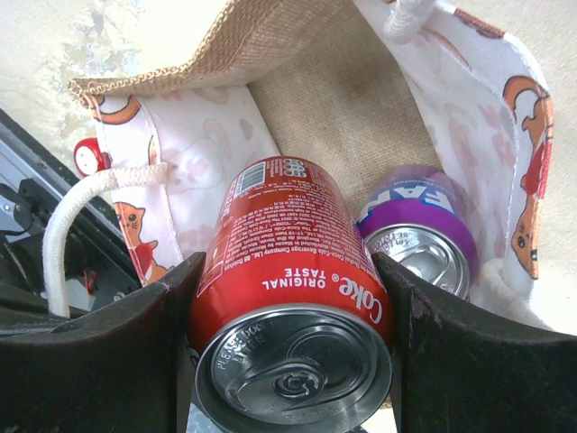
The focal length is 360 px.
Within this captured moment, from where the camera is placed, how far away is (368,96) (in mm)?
256

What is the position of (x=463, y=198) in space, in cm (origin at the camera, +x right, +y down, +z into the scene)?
(10.4, -1.4, 21.7)

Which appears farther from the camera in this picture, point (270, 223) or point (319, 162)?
point (319, 162)

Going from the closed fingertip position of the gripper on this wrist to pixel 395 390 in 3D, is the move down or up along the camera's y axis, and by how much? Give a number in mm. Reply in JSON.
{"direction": "down", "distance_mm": 36}

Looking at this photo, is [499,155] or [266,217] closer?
[266,217]

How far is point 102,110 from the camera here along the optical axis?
0.528ft

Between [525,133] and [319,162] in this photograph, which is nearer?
[525,133]

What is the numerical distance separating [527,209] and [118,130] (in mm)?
176

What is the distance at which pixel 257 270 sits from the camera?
95 mm

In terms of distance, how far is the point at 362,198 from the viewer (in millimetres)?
279

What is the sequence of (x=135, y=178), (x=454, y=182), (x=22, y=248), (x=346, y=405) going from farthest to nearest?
(x=22, y=248) → (x=454, y=182) → (x=135, y=178) → (x=346, y=405)

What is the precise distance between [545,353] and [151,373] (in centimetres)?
7.8

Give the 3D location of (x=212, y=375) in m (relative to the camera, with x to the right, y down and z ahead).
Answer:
(-0.022, 0.041, 0.093)

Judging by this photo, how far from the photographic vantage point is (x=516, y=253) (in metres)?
0.123

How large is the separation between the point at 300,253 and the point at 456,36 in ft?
0.297

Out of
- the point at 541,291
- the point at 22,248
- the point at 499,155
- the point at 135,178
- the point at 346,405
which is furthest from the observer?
the point at 22,248

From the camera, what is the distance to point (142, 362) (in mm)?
78

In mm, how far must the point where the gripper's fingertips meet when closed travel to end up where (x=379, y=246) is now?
45

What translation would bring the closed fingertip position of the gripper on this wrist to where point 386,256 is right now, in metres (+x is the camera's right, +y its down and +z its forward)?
(0.036, -0.002, -0.016)

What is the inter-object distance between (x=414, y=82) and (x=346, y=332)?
0.188 m

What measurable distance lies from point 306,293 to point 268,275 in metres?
0.011

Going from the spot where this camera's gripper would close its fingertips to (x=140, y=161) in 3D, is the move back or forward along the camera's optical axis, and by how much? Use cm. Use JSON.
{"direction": "forward", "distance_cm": 3.6}

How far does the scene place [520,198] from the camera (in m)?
0.121

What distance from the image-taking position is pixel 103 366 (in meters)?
0.062

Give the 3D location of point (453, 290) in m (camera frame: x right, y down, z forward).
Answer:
(0.074, 0.032, 0.163)

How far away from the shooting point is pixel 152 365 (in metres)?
0.083

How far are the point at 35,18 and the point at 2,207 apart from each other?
21.5cm
